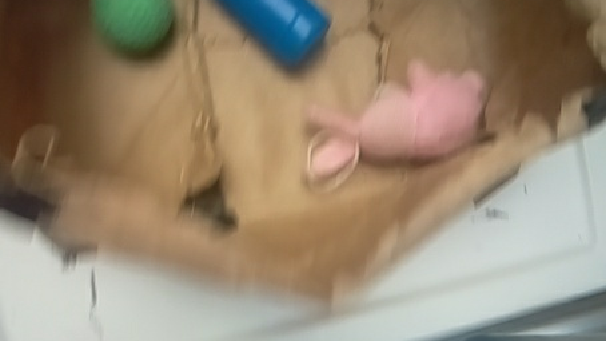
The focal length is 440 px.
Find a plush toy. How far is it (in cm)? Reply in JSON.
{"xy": [423, 122], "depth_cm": 23.4}
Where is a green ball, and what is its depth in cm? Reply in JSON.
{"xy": [132, 2], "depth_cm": 21.9}
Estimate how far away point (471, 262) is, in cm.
25.7
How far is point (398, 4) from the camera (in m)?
0.267
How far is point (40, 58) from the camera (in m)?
0.245
